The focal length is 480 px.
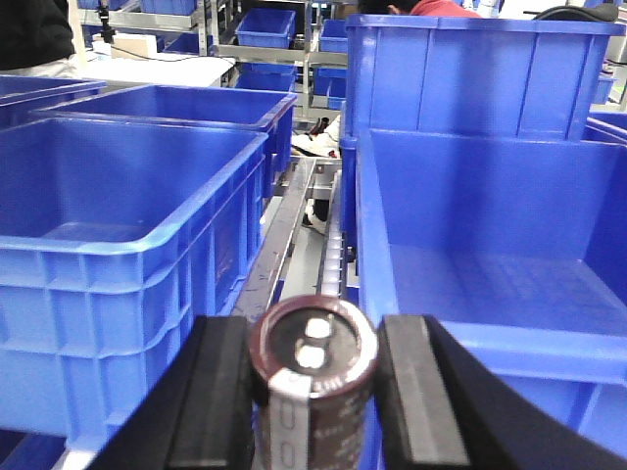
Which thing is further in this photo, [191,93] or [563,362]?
[191,93]

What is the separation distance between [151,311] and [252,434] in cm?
24.2

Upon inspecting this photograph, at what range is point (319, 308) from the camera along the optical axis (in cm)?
10.6

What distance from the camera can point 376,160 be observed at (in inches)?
25.99

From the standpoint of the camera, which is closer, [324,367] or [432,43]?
[324,367]

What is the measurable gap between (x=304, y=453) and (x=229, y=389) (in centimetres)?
2.1

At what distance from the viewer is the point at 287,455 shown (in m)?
0.10

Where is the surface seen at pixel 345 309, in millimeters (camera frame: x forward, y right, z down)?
(105, 7, 20)

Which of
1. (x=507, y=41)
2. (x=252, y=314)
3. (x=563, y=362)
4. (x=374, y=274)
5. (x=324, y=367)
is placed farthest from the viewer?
(x=507, y=41)

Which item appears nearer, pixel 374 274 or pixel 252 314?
pixel 374 274

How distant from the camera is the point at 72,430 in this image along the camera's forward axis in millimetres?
346

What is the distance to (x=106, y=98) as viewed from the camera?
81.9 cm

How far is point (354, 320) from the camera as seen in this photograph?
0.10m

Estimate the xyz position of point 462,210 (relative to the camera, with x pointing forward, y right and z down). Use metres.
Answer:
(0.667, 0.205, -0.013)

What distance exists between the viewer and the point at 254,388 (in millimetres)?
96

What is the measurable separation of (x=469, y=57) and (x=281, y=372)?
632 mm

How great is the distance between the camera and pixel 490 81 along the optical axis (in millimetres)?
645

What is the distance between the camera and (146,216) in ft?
2.43

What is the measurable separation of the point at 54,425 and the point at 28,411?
2.0 cm

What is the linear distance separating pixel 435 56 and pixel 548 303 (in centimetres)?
33.9

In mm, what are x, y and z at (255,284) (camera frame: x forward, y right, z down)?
(551, -66, 74)

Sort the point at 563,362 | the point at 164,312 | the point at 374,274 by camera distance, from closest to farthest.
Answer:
1. the point at 563,362
2. the point at 374,274
3. the point at 164,312
